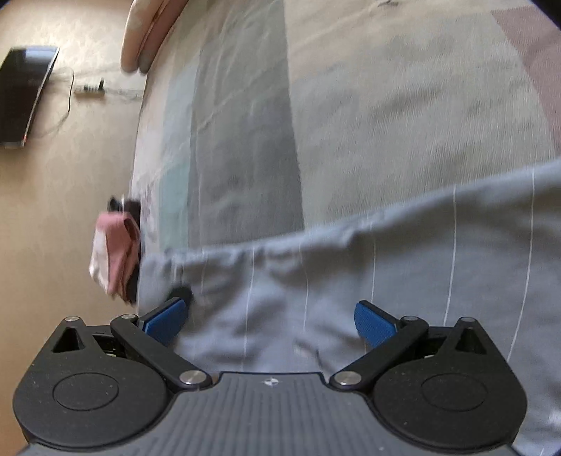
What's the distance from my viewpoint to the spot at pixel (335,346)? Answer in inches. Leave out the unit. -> 6.2
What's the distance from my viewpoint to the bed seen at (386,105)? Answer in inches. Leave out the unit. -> 5.5
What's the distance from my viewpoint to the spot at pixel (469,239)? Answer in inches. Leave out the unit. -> 4.0
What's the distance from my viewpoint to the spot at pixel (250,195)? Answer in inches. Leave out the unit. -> 9.7
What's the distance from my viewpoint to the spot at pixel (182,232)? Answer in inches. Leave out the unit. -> 15.3
